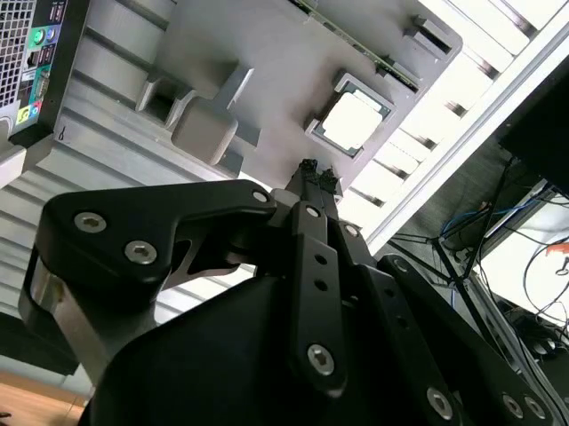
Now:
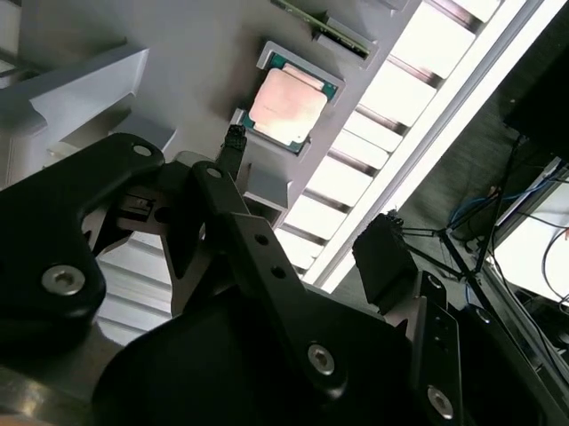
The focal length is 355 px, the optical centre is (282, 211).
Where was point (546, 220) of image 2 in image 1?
[530, 236]
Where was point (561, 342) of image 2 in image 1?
[535, 352]
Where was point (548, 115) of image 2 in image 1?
[538, 141]
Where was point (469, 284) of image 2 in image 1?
[457, 289]
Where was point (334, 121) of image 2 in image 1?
[383, 134]
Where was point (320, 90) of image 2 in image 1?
[378, 111]
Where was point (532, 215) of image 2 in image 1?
[517, 230]
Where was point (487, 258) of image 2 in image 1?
[474, 268]
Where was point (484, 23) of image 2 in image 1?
[500, 73]
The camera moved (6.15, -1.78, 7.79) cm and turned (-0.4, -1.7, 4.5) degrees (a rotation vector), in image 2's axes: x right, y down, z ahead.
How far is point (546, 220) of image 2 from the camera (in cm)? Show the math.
Same point in image 1: (530, 236)
Lens distortion: small
With the camera's turn undone = (530, 236) rotated by (0.4, 1.7, -4.5) degrees = (547, 214)
Shift in y = 214 - 220 = -6 px, too small to triangulate
Depth ~ 116.4 cm
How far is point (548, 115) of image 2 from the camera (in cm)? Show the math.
Same point in image 1: (538, 141)
Lens distortion: small
With the camera's turn undone = (538, 141) rotated by (0.4, 1.7, -4.5) degrees = (548, 116)
Shift in y = 116 - 115 = 1 px, too small to triangulate
Depth ~ 97.7 cm
